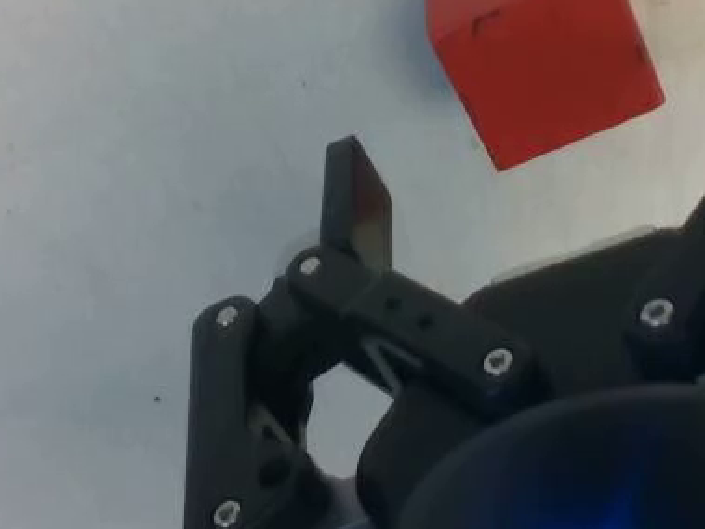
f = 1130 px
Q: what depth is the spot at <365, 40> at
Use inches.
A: I'd say 13.5 in.
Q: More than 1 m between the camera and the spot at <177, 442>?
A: no
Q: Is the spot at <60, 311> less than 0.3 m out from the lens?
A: no
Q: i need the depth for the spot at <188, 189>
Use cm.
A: It's 38.3 cm away.
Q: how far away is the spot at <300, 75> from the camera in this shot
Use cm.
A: I'd estimate 35.3 cm.
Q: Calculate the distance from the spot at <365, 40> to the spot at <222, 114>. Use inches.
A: The distance is about 2.1 in.
